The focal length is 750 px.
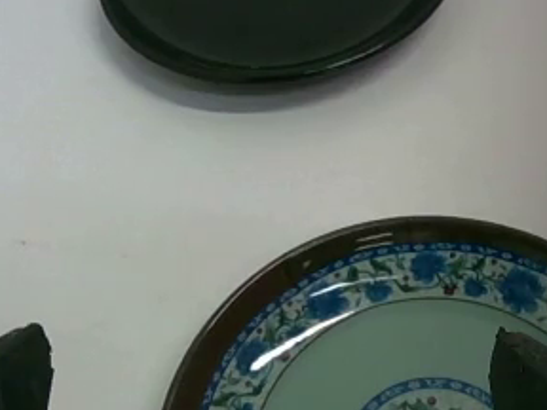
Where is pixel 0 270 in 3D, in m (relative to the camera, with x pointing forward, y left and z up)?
(0.264, 0.095, -0.023)

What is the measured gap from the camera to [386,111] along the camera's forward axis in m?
0.285

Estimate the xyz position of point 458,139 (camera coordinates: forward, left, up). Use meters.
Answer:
(0.272, -0.068, 0.024)

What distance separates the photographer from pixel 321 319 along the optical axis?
22.8 cm

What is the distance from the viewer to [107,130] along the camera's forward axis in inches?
11.73

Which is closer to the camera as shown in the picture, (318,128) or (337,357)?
(337,357)

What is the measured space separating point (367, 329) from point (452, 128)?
0.091 m

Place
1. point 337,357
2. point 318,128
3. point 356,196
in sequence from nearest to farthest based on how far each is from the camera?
point 337,357 < point 356,196 < point 318,128

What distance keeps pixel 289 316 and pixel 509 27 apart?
15.9 cm

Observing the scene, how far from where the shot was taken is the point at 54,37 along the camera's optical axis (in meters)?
0.336

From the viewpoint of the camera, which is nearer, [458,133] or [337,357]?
[337,357]

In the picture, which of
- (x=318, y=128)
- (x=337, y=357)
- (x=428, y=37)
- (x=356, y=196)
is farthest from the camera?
(x=428, y=37)

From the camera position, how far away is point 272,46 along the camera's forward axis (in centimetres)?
30.3

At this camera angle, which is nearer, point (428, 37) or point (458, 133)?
point (458, 133)

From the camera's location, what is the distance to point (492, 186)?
0.845 feet

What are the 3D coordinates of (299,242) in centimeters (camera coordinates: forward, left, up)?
(25.4, -0.9, -1.3)

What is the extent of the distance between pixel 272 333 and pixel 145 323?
0.045 meters

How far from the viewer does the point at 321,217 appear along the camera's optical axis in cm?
25.9

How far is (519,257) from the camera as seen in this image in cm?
22.3

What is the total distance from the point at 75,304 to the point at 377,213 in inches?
4.22

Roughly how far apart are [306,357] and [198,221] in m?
0.069

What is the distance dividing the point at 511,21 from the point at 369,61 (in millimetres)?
62

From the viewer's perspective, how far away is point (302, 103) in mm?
293
